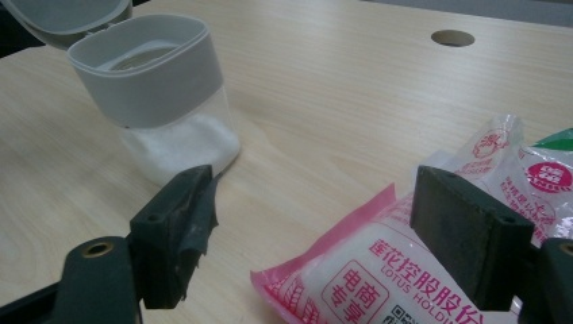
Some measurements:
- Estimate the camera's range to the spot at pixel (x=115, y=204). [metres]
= 0.22
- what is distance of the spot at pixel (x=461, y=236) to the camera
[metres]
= 0.07
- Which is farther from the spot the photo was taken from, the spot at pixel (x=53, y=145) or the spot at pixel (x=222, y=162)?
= spot at pixel (x=53, y=145)
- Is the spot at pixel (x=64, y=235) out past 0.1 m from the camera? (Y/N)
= Y
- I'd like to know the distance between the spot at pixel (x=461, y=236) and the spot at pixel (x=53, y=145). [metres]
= 0.34
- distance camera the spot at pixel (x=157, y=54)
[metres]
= 0.21
